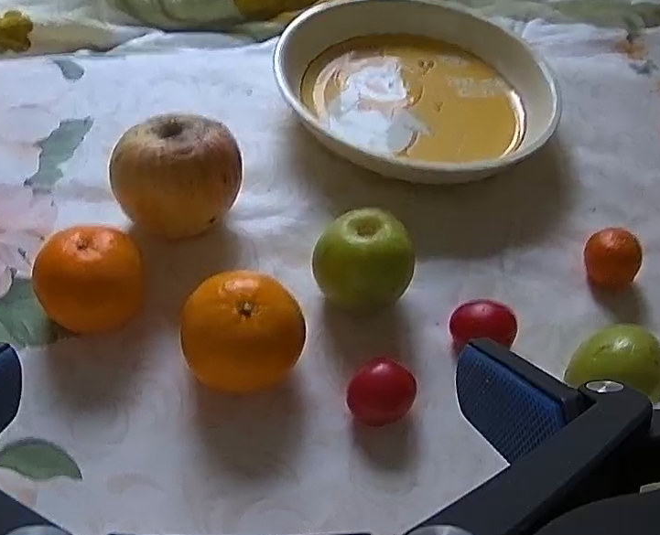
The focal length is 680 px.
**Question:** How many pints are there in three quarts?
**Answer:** There are six pints in three quarts.

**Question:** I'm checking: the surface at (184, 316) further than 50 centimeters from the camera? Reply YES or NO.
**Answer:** NO.

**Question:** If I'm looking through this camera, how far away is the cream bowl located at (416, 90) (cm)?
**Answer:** Around 47.7 centimeters.

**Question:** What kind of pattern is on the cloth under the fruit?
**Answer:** The pale cloth has a floral pattern with green leaves.

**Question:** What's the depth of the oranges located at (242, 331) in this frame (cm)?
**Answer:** Around 29.6 centimeters.

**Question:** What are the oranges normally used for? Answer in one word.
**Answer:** Eating

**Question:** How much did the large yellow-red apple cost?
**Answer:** Can't tell from the photo

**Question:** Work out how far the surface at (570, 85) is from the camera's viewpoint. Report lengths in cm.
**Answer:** Around 51.0 centimeters.

